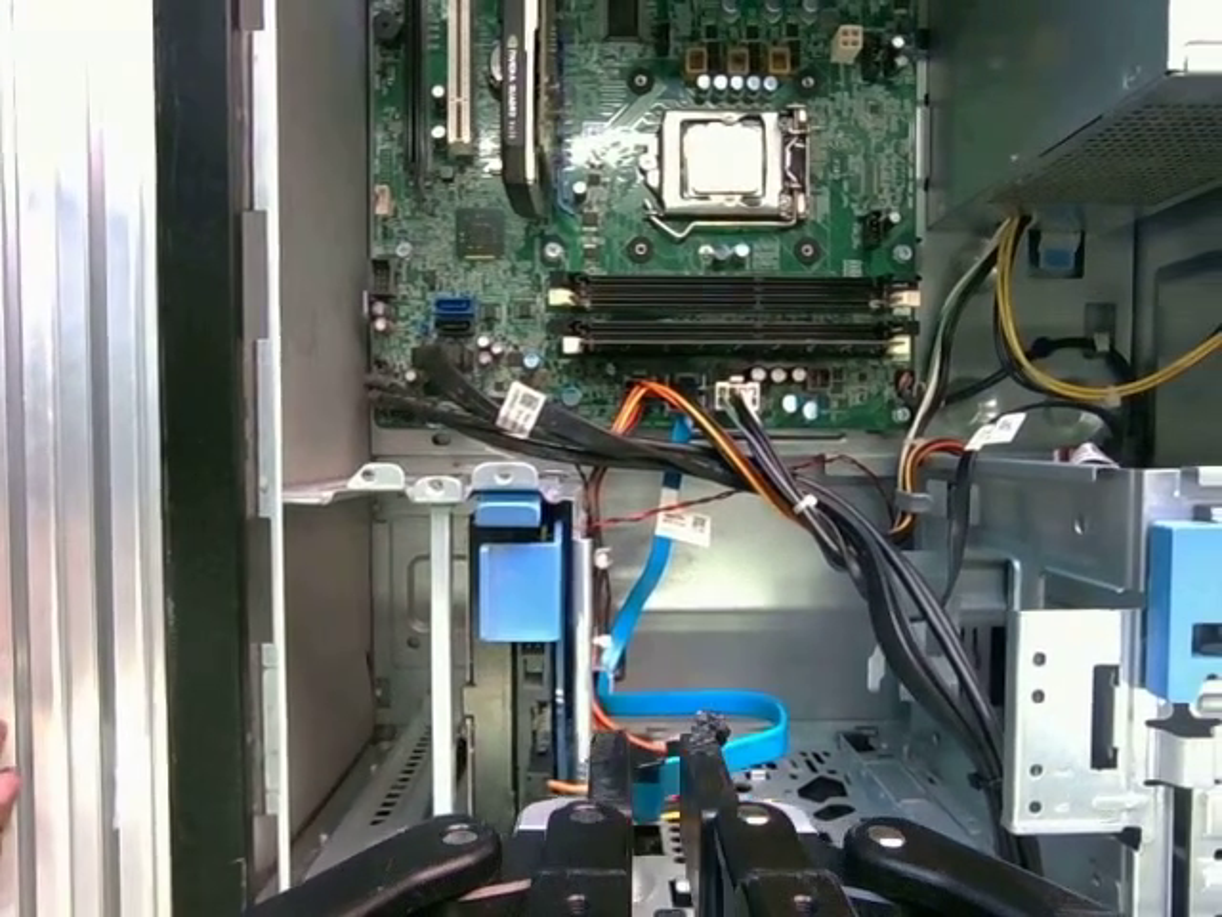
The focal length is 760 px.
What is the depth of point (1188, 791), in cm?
20.1
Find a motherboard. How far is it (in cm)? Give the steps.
Location: (631, 190)
Edges: (373, 215), (915, 215)
Apparent size = 915 − 373 = 542 px
Actual size ≈ 24.2 cm
Depth = focal length × actual size / apparent size = 760 × 24.2 / 542 = 33.9 cm
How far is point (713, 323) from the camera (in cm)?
33.0
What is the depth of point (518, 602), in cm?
20.2
